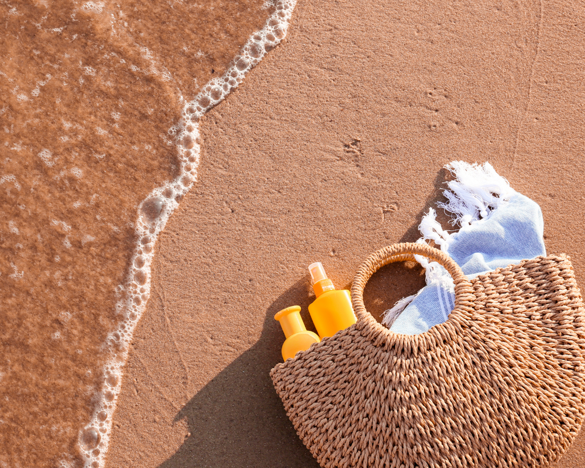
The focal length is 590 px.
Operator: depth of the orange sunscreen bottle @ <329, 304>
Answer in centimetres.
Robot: 78.8
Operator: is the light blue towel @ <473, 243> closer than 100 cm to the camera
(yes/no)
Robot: yes
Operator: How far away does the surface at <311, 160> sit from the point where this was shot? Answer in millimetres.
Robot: 870
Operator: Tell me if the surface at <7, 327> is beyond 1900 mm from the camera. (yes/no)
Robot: no
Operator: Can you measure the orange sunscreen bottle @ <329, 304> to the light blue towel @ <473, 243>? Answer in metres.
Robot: 0.216
